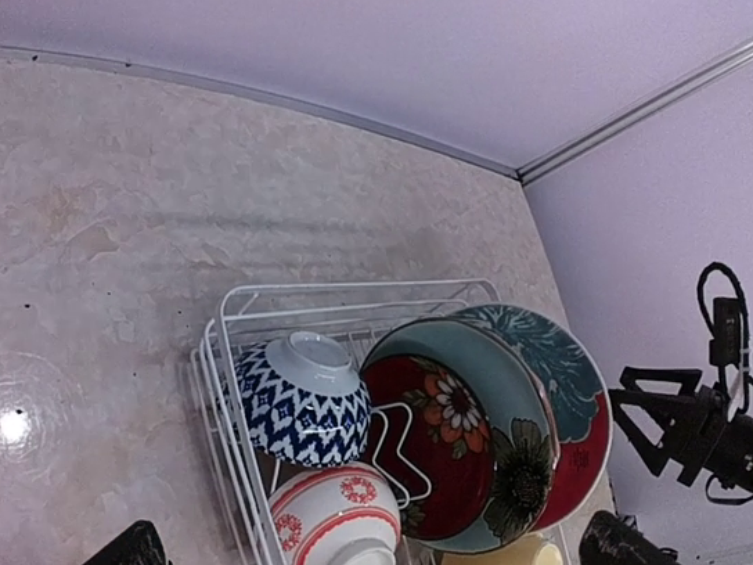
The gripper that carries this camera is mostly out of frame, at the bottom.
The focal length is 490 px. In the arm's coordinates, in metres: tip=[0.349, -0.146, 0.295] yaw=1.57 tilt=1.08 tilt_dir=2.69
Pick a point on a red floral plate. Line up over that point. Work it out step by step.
Red floral plate: pixel (449, 438)
Spot straight below the gripper: (113, 522)
Error right in the image ≈ 0.218 m
Error up in the image ≈ 0.075 m
Image right, in the arm's axes = (cos(yaw), sin(yaw)) = (cos(1.57), sin(1.57)) = (0.001, 1.000)
Image up, in the arm's axes = (-sin(yaw), cos(yaw)) = (-1.000, 0.001)
Move = error right × image right + error up × image up = 0.218 × (0.001, 1.000) + 0.075 × (-1.000, 0.001) = (-0.075, 0.218) m
New position = tip + move = (0.349, -0.146) + (-0.075, 0.218) = (0.274, 0.072) m
Distance to move = √((-0.075)² + 0.218²) = 0.231 m
Lined up before moving (within 0.02 m)? 0.231 ≥ 0.02, so no
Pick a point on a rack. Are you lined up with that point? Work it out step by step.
Rack: pixel (346, 312)
Spot straight below the gripper: (113, 522)
Error right in the image ≈ 0.206 m
Error up in the image ≈ 0.225 m
Image right, in the arm's axes = (cos(yaw), sin(yaw)) = (cos(1.57), sin(1.57)) = (0.001, 1.000)
Image up, in the arm's axes = (-sin(yaw), cos(yaw)) = (-1.000, 0.001)
Move = error right × image right + error up × image up = 0.206 × (0.001, 1.000) + 0.225 × (-1.000, 0.001) = (-0.225, 0.206) m
New position = tip + move = (0.349, -0.146) + (-0.225, 0.206) = (0.124, 0.060) m
Distance to move = √((-0.225)² + 0.206²) = 0.305 m
Lined up (within 0.02 m)? 0.305 ≥ 0.02, so no
